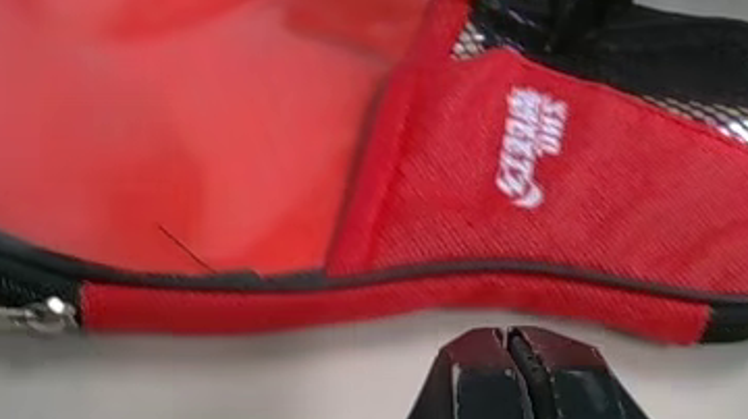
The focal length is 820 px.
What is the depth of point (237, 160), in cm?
20.1
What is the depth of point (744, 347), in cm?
21.6
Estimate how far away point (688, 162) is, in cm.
22.6
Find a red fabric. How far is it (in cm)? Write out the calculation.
Pixel: (113, 308)
Endpoints: (82, 298), (707, 311)
Span in the image = √((707 - 82)² + (311 - 298)²) = 625 px
Actual span ≈ 14.4 cm
Distance = focal length · actual span / span in the image = 820 · 14.4 / 625 = 18.9 cm
